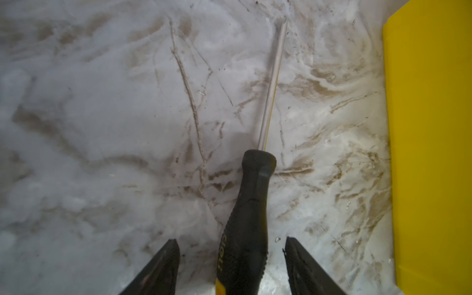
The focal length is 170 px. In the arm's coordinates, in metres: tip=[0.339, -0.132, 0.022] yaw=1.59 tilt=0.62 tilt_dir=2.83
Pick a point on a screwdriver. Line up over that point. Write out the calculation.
Screwdriver: pixel (251, 204)
Going straight down, the gripper lands at: (232, 249)
Error right in the picture ≈ 0.009 m
Error up in the picture ≈ 0.024 m
Picture right, in the arm's axes = (cos(yaw), sin(yaw)) = (cos(1.59), sin(1.59)) = (-0.019, 1.000)
Picture up, in the arm's axes = (-sin(yaw), cos(yaw)) = (-1.000, -0.019)
Move = error right × picture right + error up × picture up = 0.009 × (-0.019, 1.000) + 0.024 × (-1.000, -0.019) = (-0.024, 0.009) m
Goal = tip + move = (0.339, -0.132) + (-0.024, 0.009) = (0.315, -0.123) m
Distance to move = √((-0.024)² + 0.009²) = 0.026 m
Lined up to begin with (within 0.02 m)? 0.026 ≥ 0.02, so no
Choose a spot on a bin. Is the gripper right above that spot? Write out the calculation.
Bin: pixel (429, 128)
Going straight down, the gripper lands at: (232, 249)
Error right in the picture ≈ 0.137 m
Error up in the picture ≈ 0.068 m
Picture right, in the arm's axes = (cos(yaw), sin(yaw)) = (cos(1.59), sin(1.59)) = (-0.019, 1.000)
Picture up, in the arm's axes = (-sin(yaw), cos(yaw)) = (-1.000, -0.019)
Move = error right × picture right + error up × picture up = 0.137 × (-0.019, 1.000) + 0.068 × (-1.000, -0.019) = (-0.071, 0.136) m
Goal = tip + move = (0.339, -0.132) + (-0.071, 0.136) = (0.268, 0.004) m
Distance to move = √((-0.071)² + 0.136²) = 0.153 m
Lined up (within 0.02 m)? 0.153 ≥ 0.02, so no
